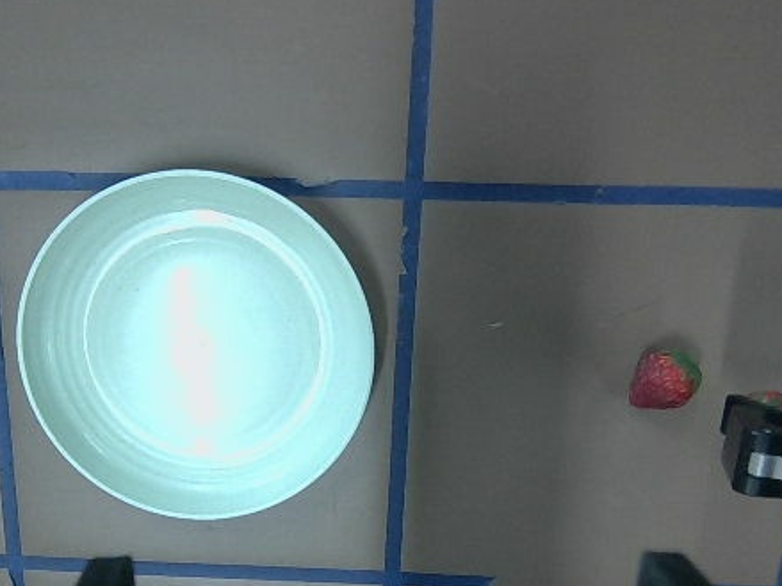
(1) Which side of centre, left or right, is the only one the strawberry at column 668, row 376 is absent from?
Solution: left
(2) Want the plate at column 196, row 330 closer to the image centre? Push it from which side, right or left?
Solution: left
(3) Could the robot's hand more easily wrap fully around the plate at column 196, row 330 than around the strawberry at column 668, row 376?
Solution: no
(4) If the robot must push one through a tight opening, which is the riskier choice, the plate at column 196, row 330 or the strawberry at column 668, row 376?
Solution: the plate
